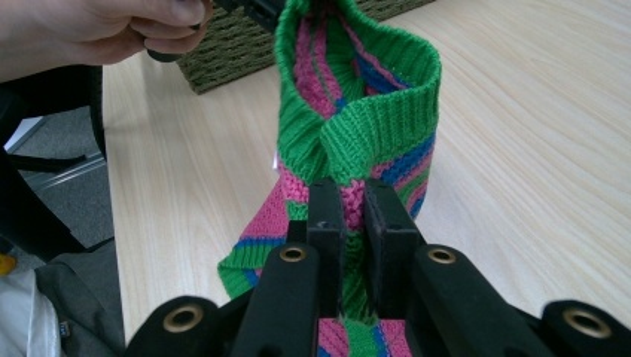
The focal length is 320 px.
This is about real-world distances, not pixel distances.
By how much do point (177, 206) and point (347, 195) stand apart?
22.6cm

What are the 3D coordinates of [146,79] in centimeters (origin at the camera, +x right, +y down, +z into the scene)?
(-20.4, -12.2, 39.1)

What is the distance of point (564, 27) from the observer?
0.331 m

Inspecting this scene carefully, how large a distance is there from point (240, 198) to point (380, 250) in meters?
0.215

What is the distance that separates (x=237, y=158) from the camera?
0.987 feet

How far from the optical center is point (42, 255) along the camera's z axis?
0.511m

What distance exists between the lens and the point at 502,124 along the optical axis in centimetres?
27.7

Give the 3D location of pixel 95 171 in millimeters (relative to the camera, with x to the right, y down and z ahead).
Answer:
(-845, -30, 1241)

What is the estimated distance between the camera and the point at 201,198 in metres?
0.282

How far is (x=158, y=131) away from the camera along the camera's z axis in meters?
0.337

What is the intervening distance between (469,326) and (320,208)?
4.3 centimetres

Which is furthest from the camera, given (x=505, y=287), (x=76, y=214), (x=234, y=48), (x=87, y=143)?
(x=87, y=143)

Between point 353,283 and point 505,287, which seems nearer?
point 353,283

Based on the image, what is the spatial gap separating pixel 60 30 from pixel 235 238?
0.569ft

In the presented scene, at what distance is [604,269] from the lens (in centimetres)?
20.3

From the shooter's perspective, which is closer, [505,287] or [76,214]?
[505,287]

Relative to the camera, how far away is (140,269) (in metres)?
0.252

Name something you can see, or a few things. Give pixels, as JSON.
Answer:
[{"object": "band", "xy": [357, 112]}]
